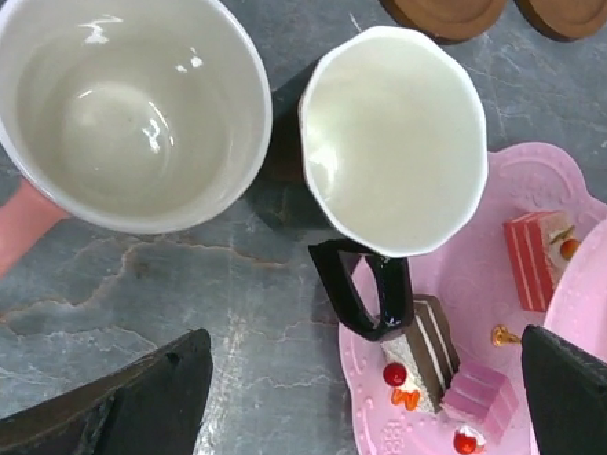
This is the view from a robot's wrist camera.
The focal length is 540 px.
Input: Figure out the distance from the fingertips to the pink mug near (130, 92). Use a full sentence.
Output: The separation between the fingertips and the pink mug near (130, 92) measures 17.8 cm.
